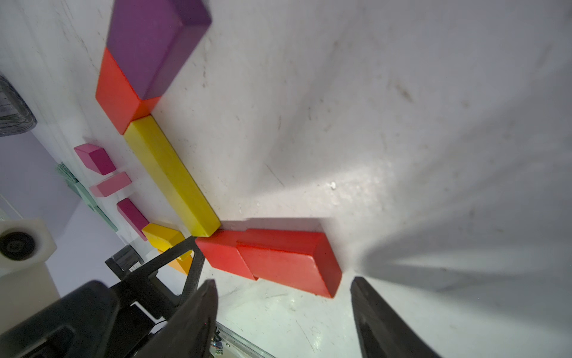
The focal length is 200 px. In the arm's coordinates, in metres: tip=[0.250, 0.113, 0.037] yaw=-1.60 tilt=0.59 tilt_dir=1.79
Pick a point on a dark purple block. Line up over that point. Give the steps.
Dark purple block: pixel (158, 30)
Spot straight below the gripper: (296, 268)
Error right in the image ~ -0.063 m
Error up in the image ~ 0.095 m
Image right, in the arm's axes = (cos(yaw), sin(yaw)) = (cos(-1.60), sin(-1.60)) = (-0.029, -1.000)
Image up, in the arm's axes = (-sin(yaw), cos(yaw)) = (1.000, -0.029)
Move = error right * image right + error up * image up = -0.063 * (-0.029, -1.000) + 0.095 * (1.000, -0.029) = (0.097, 0.060) m
Goal = tip + move = (0.250, 0.113) + (0.097, 0.060) = (0.347, 0.173) m
Length of the move = sqrt(0.097**2 + 0.060**2) = 0.114 m
Lined up before moving (within 0.02 m)? 0.114 >= 0.02, so no
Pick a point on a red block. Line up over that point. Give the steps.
Red block: pixel (290, 259)
Spot straight below the gripper: (296, 268)
Error right in the image ~ -0.003 m
Error up in the image ~ 0.006 m
Image right, in the arm's axes = (cos(yaw), sin(yaw)) = (cos(-1.60), sin(-1.60)) = (-0.029, -1.000)
Image up, in the arm's axes = (-sin(yaw), cos(yaw)) = (1.000, -0.029)
Move = error right * image right + error up * image up = -0.003 * (-0.029, -1.000) + 0.006 * (1.000, -0.029) = (0.006, 0.003) m
Goal = tip + move = (0.250, 0.113) + (0.006, 0.003) = (0.256, 0.116) m
Length of the move = sqrt(0.006**2 + 0.003**2) = 0.007 m
Lined up before moving (within 0.02 m)? 0.007 < 0.02, so yes
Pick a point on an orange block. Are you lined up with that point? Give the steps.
Orange block: pixel (124, 107)
Spot straight below the gripper: (296, 268)
Error right in the image ~ -0.123 m
Error up in the image ~ 0.057 m
Image right, in the arm's axes = (cos(yaw), sin(yaw)) = (cos(-1.60), sin(-1.60)) = (-0.029, -1.000)
Image up, in the arm's axes = (-sin(yaw), cos(yaw)) = (1.000, -0.029)
Move = error right * image right + error up * image up = -0.123 * (-0.029, -1.000) + 0.057 * (1.000, -0.029) = (0.061, 0.121) m
Goal = tip + move = (0.250, 0.113) + (0.061, 0.121) = (0.311, 0.234) m
Length of the move = sqrt(0.061**2 + 0.121**2) = 0.136 m
Lined up (within 0.02 m)? 0.136 >= 0.02, so no
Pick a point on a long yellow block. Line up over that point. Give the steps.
Long yellow block: pixel (145, 138)
Spot straight below the gripper: (296, 268)
Error right in the image ~ -0.116 m
Error up in the image ~ 0.040 m
Image right, in the arm's axes = (cos(yaw), sin(yaw)) = (cos(-1.60), sin(-1.60)) = (-0.029, -1.000)
Image up, in the arm's axes = (-sin(yaw), cos(yaw)) = (1.000, -0.029)
Move = error right * image right + error up * image up = -0.116 * (-0.029, -1.000) + 0.040 * (1.000, -0.029) = (0.043, 0.115) m
Goal = tip + move = (0.250, 0.113) + (0.043, 0.115) = (0.293, 0.228) m
Length of the move = sqrt(0.043**2 + 0.115**2) = 0.123 m
Lined up before moving (within 0.02 m)? 0.123 >= 0.02, so no
